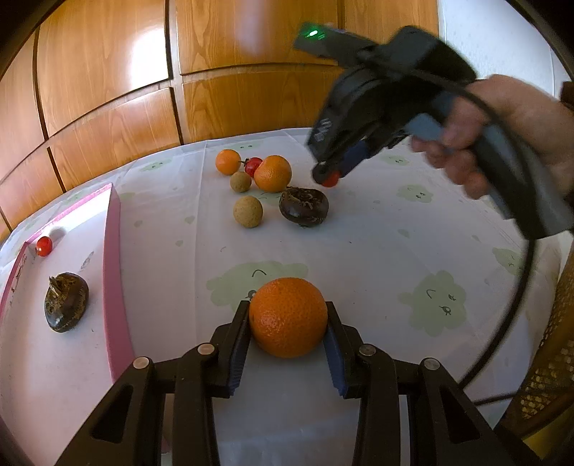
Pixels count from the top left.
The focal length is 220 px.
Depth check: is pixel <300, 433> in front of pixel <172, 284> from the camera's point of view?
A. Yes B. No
A
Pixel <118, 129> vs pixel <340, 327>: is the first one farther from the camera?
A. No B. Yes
B
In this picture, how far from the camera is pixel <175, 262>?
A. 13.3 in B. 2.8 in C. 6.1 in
C
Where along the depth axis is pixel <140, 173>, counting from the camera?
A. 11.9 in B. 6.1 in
A
